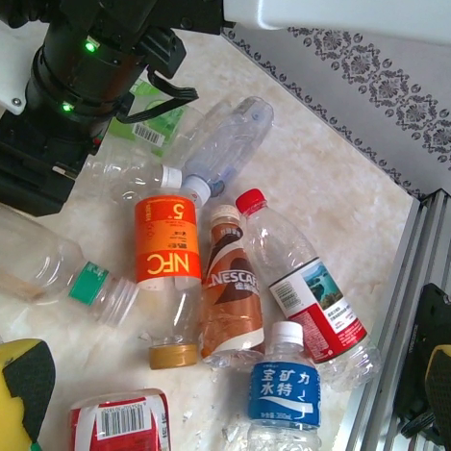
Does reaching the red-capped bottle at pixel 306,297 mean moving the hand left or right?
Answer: right
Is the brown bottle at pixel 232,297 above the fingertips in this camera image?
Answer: yes
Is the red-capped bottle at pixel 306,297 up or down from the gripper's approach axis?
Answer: down
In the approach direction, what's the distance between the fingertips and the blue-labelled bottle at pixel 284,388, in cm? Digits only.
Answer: 15.5
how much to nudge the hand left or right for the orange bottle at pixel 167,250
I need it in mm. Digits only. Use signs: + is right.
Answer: -62
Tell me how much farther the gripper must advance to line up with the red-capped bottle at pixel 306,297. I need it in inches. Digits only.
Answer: 9.4
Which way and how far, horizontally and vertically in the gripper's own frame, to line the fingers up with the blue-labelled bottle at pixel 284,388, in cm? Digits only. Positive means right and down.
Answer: 3.8, 19.1
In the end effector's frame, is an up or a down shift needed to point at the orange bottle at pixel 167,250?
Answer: down
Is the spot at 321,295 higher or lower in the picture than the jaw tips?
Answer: higher
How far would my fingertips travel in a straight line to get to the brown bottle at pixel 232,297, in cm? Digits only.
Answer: 24.3
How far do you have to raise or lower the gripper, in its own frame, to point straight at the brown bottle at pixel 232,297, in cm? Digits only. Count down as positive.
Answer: 13.4
